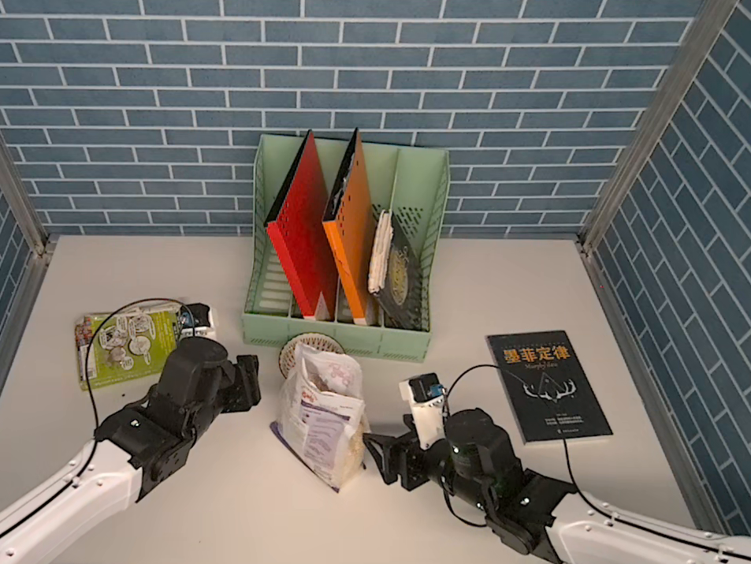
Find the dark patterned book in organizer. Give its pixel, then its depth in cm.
(404, 297), 101.6 cm
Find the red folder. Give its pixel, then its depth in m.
(300, 234), 0.876 m
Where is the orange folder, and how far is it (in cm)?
(352, 234), 93.5 cm
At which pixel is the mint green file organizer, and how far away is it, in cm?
(413, 180), 105.0 cm
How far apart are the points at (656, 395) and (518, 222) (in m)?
0.426
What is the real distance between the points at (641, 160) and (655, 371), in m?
0.398
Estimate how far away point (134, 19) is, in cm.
90.7
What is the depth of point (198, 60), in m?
0.962
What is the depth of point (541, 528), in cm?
60.0
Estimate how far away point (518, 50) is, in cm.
94.9
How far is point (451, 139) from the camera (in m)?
1.077
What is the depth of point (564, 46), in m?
0.946
